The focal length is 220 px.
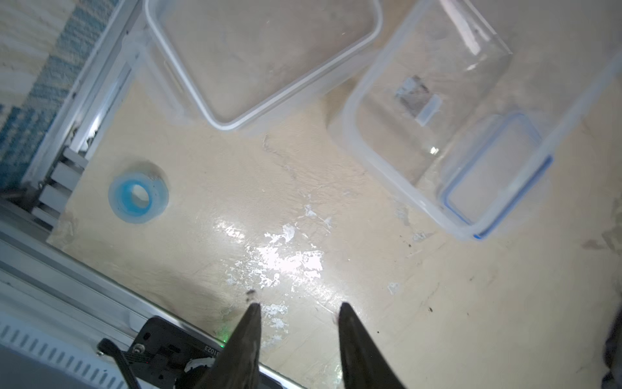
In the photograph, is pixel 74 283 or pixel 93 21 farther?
pixel 74 283

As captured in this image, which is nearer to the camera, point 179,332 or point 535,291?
point 179,332

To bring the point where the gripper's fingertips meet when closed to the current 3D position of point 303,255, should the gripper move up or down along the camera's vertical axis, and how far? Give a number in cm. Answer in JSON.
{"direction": "down", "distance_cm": 2.7}

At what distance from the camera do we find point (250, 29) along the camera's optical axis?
8.81 inches

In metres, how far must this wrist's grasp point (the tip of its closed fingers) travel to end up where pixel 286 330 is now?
0.226

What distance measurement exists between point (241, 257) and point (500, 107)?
0.339m

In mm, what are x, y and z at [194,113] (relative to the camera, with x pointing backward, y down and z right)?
(-238, -77, -115)

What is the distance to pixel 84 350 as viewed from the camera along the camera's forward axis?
0.881ft

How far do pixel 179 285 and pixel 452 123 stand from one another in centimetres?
36.6

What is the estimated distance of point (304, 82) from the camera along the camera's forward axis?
0.232m

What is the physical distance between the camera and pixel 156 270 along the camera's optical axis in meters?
0.263

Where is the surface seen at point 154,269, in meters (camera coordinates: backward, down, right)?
(-0.262, 0.091, -0.176)

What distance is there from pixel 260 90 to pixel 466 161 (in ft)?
0.812

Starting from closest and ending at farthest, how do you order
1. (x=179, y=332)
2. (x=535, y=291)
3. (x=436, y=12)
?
(x=436, y=12) < (x=179, y=332) < (x=535, y=291)

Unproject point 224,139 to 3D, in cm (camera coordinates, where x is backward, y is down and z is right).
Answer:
(-24.3, -5.2, -8.5)

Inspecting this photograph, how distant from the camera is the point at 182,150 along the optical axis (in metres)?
0.244

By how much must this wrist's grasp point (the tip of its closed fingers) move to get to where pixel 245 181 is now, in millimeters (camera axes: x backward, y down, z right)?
(-156, -58, -64)

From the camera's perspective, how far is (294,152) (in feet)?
0.813

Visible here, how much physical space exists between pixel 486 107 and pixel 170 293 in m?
0.423

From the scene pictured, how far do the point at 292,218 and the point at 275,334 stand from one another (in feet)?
0.487

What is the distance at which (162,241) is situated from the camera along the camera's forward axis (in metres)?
0.257

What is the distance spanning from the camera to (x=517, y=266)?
0.931ft

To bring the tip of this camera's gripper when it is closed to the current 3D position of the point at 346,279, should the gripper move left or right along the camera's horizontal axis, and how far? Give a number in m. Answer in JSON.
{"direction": "right", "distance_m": 0.058}

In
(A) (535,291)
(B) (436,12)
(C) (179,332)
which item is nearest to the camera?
(B) (436,12)

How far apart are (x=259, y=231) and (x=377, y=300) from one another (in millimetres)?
176

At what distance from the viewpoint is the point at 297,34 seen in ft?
0.741

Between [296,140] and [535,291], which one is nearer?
[296,140]
